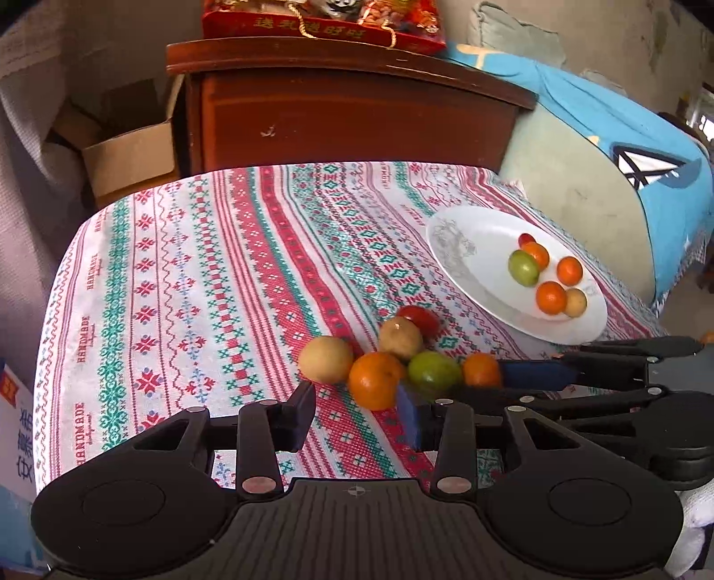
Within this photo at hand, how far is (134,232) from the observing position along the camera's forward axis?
247 millimetres

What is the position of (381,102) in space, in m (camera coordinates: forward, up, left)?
(0.309, 0.221, -0.025)

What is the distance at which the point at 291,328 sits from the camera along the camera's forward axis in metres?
0.211

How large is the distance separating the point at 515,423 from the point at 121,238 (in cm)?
31.7

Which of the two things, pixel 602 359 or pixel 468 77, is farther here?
pixel 468 77

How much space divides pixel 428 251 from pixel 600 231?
290 millimetres

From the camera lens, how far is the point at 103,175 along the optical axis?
0.999ft

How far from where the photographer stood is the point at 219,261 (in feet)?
0.803

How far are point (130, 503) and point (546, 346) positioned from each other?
0.895ft

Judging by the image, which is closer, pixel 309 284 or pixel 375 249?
pixel 309 284

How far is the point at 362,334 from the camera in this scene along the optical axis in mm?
215

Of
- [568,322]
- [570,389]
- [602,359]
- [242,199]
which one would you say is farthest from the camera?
[242,199]

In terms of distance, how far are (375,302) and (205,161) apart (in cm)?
21.6

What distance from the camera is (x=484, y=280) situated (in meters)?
0.276

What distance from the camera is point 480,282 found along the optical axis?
273 millimetres

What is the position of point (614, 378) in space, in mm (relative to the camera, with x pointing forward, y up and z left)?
(145, -41, -146)

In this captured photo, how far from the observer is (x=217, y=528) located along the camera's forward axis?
0.045 meters
